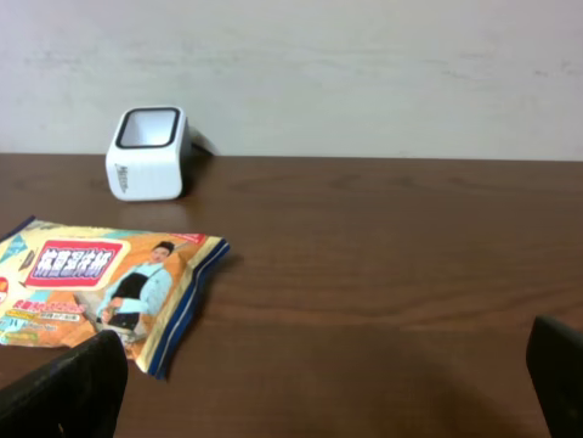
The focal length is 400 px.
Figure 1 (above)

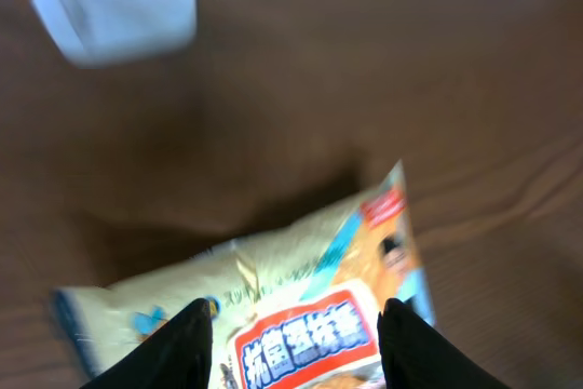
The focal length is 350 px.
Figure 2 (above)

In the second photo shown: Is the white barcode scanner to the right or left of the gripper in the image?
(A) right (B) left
(B)
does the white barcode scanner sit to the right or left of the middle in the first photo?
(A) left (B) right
(A)
